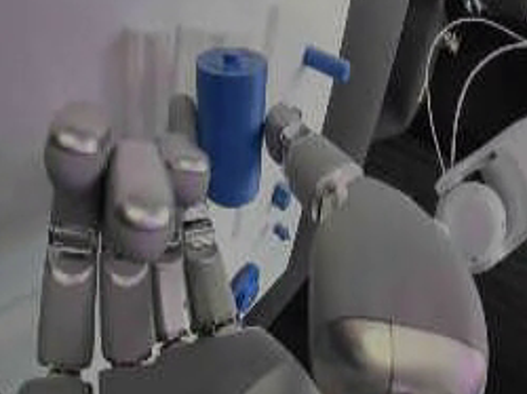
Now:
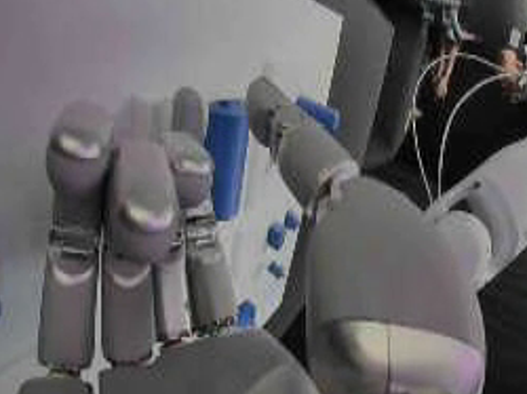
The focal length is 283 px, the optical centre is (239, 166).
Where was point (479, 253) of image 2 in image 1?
[493, 228]
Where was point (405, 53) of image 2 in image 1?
[421, 21]
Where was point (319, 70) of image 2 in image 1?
[331, 20]
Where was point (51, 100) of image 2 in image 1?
[47, 32]
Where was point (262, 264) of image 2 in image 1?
[267, 225]
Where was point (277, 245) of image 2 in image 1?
[283, 205]
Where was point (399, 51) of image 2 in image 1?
[414, 18]
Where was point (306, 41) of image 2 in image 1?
out of view
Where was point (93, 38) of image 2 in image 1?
out of view
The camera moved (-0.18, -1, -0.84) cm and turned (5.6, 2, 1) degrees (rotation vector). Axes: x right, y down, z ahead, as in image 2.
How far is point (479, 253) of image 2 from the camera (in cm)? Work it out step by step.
In image 1: (493, 228)
Lens distortion: too large to triangulate
Depth ≈ 25.2 cm
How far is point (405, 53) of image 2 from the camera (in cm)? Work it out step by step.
In image 1: (421, 21)
Lens distortion: too large to triangulate
Depth ≈ 123.3 cm
